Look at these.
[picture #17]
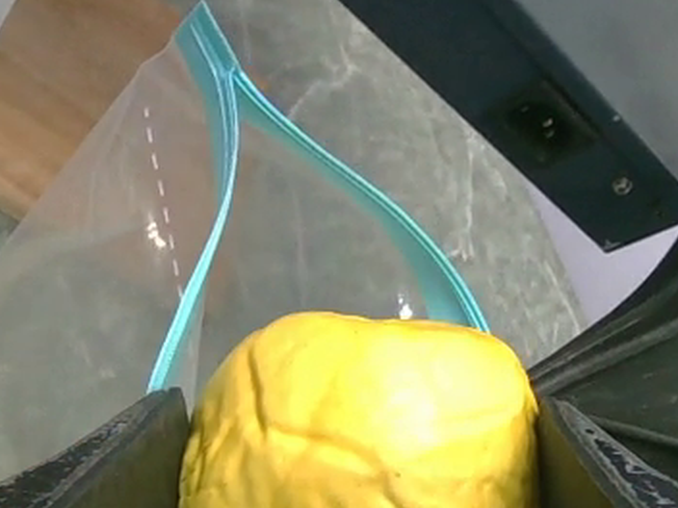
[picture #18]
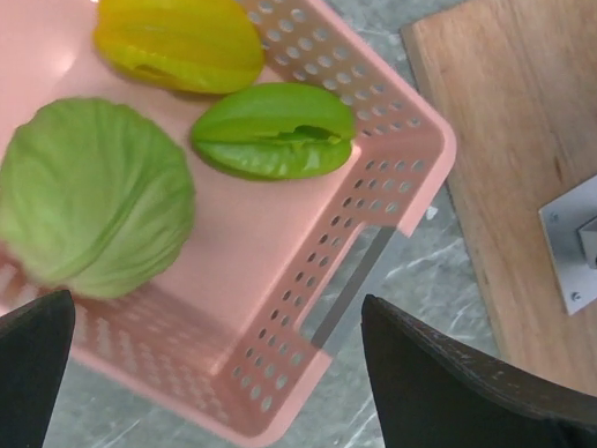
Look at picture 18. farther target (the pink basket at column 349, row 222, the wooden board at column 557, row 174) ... the wooden board
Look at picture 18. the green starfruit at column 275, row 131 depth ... 28 centimetres
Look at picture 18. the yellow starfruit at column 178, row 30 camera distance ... 25 centimetres
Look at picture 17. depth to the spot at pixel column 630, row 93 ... 27 centimetres
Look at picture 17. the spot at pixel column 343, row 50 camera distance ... 77 centimetres
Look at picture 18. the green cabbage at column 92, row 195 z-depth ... 21 centimetres
